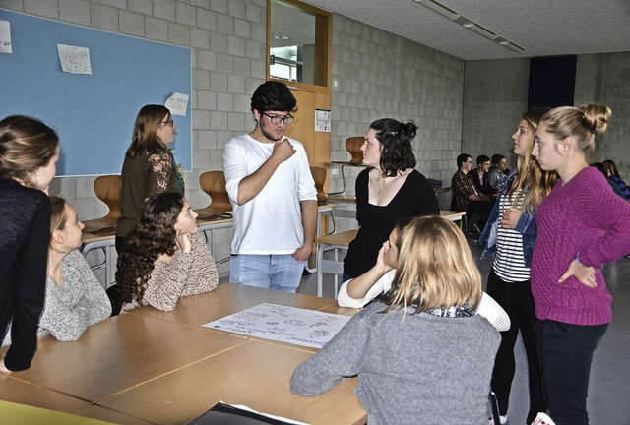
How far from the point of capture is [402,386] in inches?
51.4

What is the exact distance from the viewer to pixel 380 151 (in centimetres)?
246

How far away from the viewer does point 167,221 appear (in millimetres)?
2406

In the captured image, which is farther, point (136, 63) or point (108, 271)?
point (136, 63)

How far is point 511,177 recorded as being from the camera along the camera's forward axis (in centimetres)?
248

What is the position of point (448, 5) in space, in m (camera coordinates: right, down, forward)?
(1.52, -2.37, 6.84)

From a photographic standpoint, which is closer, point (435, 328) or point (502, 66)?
point (435, 328)

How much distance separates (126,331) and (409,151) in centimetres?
130

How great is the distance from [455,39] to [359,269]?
24.6ft

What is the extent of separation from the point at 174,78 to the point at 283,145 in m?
3.31

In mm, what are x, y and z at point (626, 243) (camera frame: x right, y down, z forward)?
(931, 93, 1789)

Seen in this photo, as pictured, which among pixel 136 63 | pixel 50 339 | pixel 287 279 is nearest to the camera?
pixel 50 339

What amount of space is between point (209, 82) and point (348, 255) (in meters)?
3.63

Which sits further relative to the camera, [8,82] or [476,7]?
[476,7]

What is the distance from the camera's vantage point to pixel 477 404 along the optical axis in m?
1.32

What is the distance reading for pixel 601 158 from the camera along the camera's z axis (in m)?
10.2

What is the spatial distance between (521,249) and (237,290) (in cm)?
115

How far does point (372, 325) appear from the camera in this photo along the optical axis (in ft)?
4.35

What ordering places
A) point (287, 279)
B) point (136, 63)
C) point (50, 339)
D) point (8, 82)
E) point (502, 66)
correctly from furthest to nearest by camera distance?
1. point (502, 66)
2. point (136, 63)
3. point (8, 82)
4. point (287, 279)
5. point (50, 339)

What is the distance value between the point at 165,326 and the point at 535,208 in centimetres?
144

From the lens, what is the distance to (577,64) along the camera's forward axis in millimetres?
10250

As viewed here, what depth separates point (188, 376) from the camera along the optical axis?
1.55m

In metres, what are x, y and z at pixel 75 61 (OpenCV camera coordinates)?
(-1.81, -1.14, 4.51)
